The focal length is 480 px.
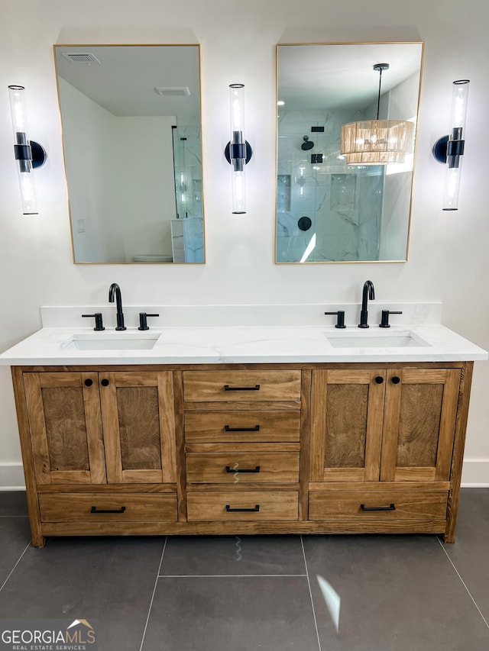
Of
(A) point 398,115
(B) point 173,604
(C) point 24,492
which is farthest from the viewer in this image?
(C) point 24,492

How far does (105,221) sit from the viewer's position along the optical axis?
2.38 m

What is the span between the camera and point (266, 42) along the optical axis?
86.6 inches

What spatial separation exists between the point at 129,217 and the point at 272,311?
33.9 inches

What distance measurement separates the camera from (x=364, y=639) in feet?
5.64

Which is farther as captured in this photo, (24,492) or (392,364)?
(24,492)

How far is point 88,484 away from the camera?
2.14 metres

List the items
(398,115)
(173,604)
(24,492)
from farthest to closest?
(24,492)
(398,115)
(173,604)

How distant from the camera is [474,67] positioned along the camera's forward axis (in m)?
2.22

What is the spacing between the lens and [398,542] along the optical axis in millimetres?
2221

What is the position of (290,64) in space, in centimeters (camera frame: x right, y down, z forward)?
(21, -121, 221)

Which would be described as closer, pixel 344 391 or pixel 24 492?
pixel 344 391

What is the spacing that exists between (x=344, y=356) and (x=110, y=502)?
4.06 ft

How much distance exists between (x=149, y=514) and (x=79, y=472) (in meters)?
0.37

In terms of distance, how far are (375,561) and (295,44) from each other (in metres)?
2.35

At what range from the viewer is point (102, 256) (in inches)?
95.7

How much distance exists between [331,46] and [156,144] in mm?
924

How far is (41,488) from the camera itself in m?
2.15

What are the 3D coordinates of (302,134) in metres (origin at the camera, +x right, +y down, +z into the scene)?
(0.28, -0.91, 2.28)

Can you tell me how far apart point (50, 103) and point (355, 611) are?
2.58 m

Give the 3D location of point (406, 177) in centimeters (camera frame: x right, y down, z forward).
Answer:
(79, -72, 232)

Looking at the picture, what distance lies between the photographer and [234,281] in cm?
247
